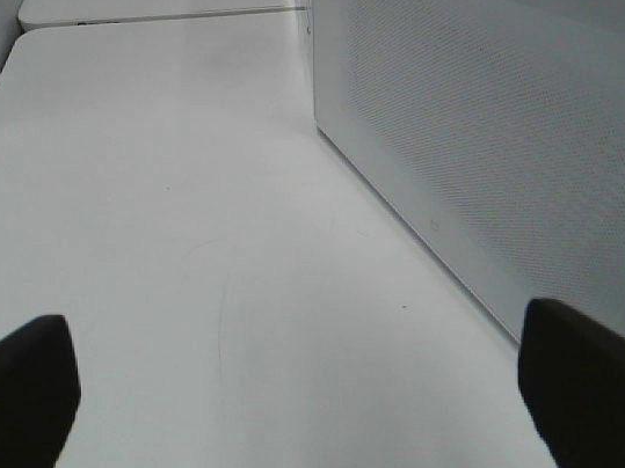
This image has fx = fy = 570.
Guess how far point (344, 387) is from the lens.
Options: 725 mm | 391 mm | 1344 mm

391 mm

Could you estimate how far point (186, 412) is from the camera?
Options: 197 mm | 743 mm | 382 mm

382 mm

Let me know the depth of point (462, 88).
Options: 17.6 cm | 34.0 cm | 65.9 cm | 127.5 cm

34.0 cm

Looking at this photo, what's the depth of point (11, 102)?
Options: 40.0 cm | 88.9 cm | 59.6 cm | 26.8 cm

59.6 cm

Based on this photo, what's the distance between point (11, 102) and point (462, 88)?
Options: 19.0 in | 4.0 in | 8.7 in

19.0 in

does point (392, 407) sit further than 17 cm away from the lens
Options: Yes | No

Yes

